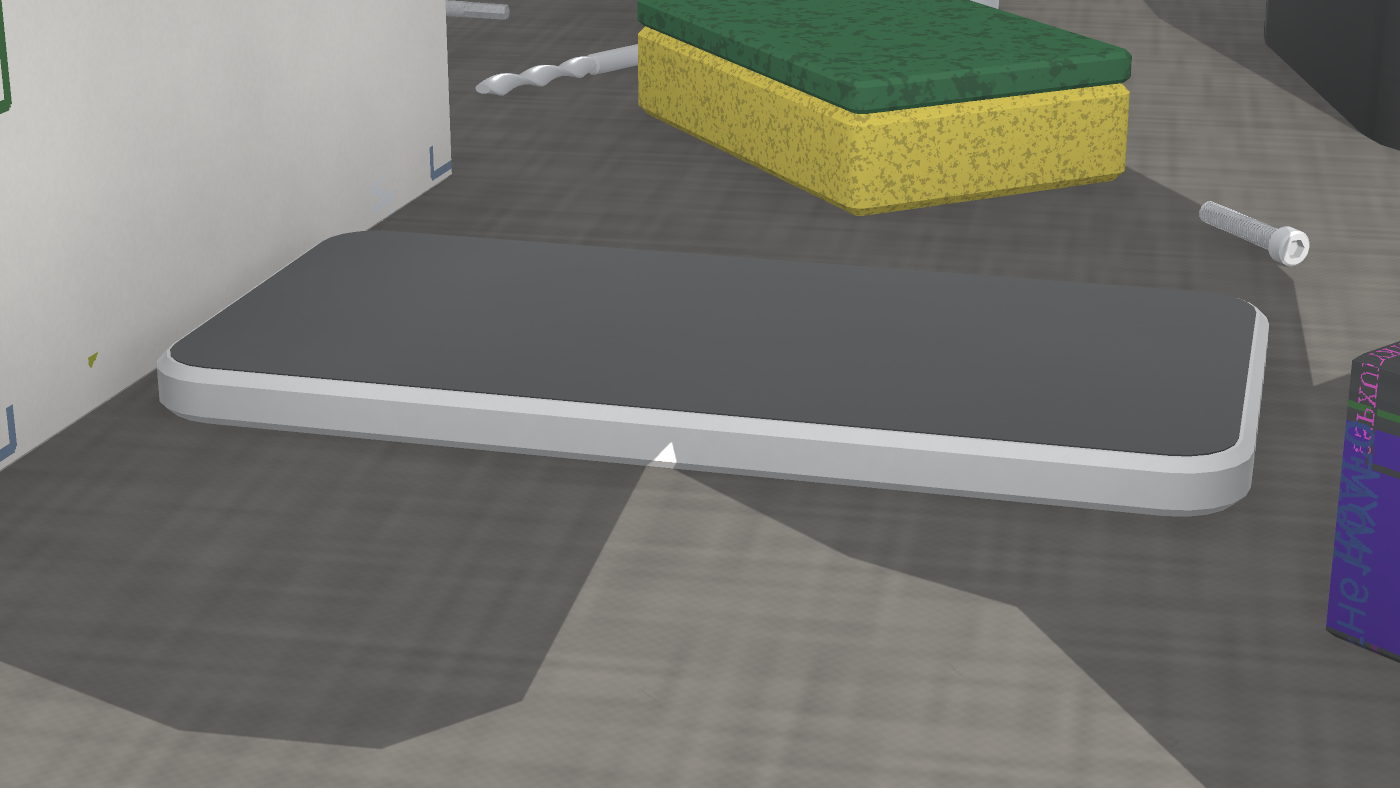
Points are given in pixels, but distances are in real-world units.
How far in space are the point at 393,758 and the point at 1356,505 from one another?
108 millimetres

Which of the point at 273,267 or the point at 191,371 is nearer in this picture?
the point at 191,371

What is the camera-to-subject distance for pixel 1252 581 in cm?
28.6

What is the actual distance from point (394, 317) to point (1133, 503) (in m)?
0.115

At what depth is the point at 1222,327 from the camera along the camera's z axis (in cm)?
34.9

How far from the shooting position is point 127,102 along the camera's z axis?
0.340 m

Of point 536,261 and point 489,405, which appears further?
point 536,261

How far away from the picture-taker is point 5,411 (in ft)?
1.040

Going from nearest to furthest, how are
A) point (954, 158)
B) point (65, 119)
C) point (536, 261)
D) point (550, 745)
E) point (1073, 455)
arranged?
point (550, 745)
point (1073, 455)
point (65, 119)
point (536, 261)
point (954, 158)

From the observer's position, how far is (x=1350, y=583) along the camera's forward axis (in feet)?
0.876

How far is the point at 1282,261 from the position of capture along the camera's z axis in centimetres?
40.4

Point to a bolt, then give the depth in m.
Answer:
[1259, 233], 0.410 m

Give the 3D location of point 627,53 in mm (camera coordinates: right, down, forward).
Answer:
(-17, -78, 549)

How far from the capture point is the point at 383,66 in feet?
1.391

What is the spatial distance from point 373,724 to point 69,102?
0.380 ft

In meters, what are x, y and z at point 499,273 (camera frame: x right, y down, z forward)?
(-0.031, -0.019, 0.374)

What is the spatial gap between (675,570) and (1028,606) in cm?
4.2

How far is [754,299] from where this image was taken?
362 millimetres
